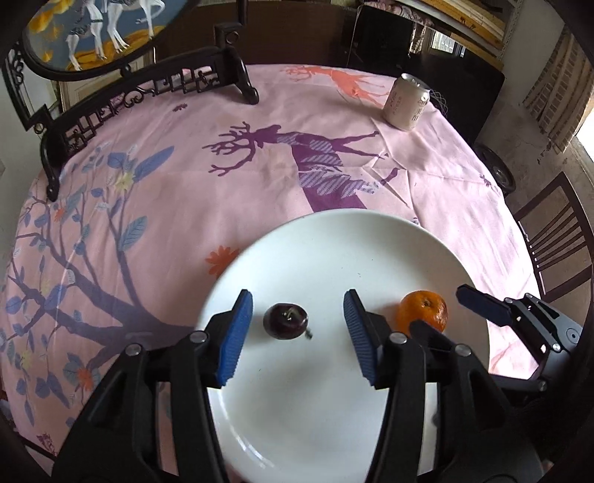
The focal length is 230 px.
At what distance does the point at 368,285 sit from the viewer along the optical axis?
0.189m

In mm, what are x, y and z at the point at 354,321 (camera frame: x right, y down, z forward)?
(27, 40, 99)

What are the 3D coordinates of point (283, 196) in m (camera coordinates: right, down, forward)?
(-0.014, -0.038, 0.223)

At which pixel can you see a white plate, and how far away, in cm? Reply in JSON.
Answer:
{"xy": [334, 238], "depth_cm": 18.8}

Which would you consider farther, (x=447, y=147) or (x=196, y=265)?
(x=447, y=147)

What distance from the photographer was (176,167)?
0.756ft

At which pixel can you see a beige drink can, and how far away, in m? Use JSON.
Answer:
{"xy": [407, 102], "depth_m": 0.286}

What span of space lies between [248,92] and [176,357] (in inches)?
14.45

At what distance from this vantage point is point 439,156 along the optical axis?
0.295 meters

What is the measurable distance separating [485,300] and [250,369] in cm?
18.8

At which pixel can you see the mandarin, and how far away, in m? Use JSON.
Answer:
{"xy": [423, 310], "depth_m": 0.149}

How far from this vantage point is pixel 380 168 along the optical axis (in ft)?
0.855

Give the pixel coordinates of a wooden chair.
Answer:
[557, 245]

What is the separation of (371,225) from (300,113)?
0.728ft

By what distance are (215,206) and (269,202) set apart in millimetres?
52

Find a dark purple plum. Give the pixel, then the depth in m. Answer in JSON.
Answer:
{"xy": [286, 320], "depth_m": 0.142}

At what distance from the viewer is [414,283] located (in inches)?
7.53

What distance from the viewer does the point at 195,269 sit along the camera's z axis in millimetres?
180

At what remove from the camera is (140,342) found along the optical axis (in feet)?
0.478

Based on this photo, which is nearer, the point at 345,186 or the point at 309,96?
the point at 345,186

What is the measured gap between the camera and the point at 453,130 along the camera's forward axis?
0.358 m

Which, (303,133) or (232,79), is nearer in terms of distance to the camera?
(303,133)
